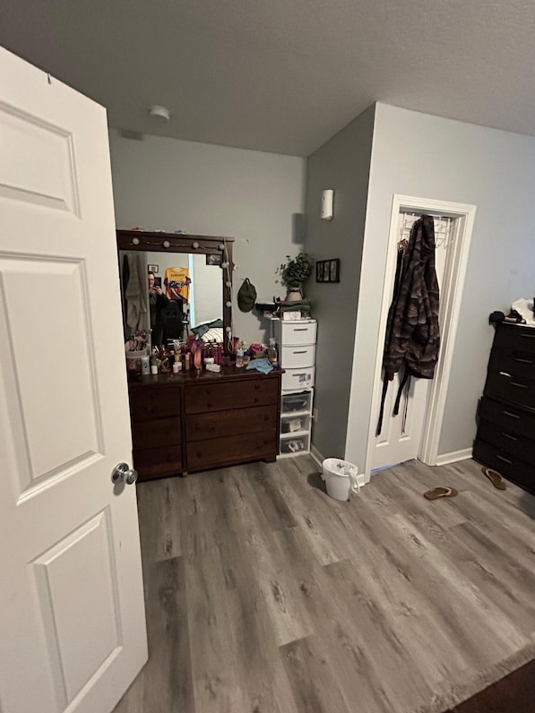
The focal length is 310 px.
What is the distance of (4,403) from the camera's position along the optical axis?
0.72 meters

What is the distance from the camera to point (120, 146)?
230 centimetres

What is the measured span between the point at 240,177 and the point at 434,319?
1911mm

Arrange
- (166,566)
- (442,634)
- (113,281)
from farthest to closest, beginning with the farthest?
(166,566), (442,634), (113,281)

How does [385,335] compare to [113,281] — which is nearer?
[113,281]

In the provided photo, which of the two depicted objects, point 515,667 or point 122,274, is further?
point 122,274

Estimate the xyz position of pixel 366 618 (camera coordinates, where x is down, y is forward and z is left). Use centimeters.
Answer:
(122, 150, -47)

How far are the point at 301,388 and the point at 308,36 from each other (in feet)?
7.11

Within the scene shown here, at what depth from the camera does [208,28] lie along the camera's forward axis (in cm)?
132

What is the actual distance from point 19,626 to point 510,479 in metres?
3.09

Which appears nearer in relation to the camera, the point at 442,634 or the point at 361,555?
the point at 442,634

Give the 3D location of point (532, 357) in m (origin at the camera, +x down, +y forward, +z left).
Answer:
(0.01, 2.33, -1.96)

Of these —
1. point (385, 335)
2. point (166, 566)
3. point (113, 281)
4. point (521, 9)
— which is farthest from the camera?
point (385, 335)

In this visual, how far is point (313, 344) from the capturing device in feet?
8.74

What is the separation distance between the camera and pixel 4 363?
0.72 m

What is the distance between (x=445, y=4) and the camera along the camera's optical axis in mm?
1170

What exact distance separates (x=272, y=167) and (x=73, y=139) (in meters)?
2.20

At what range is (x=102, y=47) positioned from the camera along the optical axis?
144 centimetres

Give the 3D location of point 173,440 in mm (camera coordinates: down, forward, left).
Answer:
(618, 2342, 700)

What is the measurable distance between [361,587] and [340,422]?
3.32 ft

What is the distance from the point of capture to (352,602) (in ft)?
5.16

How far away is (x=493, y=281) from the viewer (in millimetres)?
2439

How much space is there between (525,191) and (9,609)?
11.5 ft
